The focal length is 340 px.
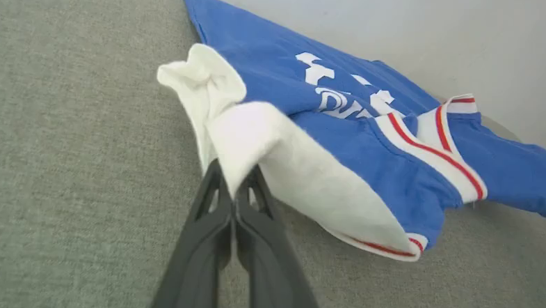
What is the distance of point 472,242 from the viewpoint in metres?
0.293

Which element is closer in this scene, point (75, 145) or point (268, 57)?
point (75, 145)

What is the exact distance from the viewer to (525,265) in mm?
320

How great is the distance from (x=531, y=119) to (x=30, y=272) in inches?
39.44

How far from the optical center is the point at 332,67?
0.345 meters

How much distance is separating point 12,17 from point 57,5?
0.036 metres

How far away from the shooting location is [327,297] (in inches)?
7.69

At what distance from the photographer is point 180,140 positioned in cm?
20.1

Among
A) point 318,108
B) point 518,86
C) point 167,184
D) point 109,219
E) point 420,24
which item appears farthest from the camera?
point 518,86

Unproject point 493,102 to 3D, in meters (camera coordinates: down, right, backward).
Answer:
(-0.114, 0.480, -0.775)

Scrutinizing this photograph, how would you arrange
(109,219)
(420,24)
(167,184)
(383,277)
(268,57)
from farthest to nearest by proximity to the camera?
(420,24)
(268,57)
(383,277)
(167,184)
(109,219)

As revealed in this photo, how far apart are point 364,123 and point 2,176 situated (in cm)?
23.9

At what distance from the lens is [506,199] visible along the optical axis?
28.3cm

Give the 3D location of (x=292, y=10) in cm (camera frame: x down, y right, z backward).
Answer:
(-23.1, 3.1, -53.8)

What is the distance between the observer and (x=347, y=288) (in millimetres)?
205

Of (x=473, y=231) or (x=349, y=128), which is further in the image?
(x=473, y=231)

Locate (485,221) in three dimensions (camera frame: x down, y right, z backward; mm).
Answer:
(60, 188, -325)

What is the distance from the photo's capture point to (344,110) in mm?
277

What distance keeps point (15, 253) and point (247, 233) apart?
0.112m

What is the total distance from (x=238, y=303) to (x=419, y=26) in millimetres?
583

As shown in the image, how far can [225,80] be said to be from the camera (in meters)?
0.135

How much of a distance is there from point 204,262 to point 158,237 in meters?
0.104

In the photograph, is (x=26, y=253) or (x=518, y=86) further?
(x=518, y=86)
